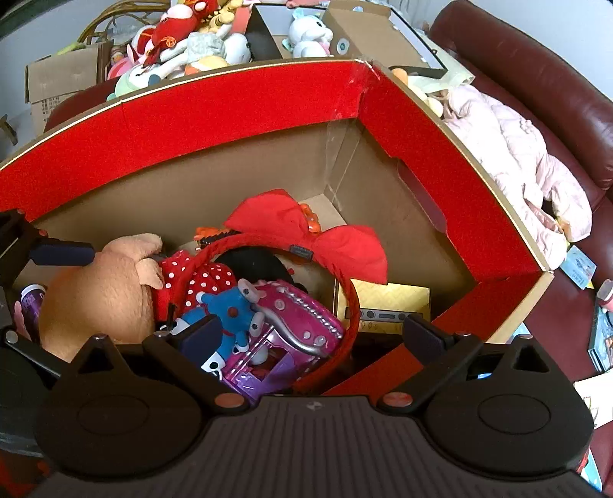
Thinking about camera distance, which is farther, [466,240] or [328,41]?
[328,41]

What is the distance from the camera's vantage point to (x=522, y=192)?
563mm

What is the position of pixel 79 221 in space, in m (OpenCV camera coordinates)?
(-0.239, -0.028, 0.218)

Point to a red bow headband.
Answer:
(306,237)

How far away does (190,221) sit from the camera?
323mm

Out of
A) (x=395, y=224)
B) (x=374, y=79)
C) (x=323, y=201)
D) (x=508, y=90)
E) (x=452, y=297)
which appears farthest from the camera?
(x=508, y=90)

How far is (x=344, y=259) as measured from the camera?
0.28 m

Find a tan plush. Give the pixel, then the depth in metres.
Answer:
[95, 294], 0.153 metres

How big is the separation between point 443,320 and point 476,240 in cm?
7.8

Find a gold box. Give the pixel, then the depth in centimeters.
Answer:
(390, 302), 27.3 centimeters

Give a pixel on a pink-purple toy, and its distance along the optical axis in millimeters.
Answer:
[295,326], 219 millimeters

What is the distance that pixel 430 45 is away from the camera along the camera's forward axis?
666 mm

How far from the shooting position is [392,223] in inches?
12.92

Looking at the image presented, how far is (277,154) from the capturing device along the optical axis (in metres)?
0.31

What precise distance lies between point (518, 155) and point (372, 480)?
2.682 ft

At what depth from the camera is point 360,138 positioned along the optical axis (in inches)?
12.44

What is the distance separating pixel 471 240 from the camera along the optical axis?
8.76 inches

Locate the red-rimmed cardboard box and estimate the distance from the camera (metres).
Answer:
(245,104), 0.224 metres

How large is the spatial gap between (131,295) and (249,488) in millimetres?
186

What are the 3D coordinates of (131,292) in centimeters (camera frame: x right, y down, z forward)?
(-13.2, 3.1, 17.5)

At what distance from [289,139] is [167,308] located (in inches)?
8.32

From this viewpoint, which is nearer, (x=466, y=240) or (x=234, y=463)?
(x=234, y=463)
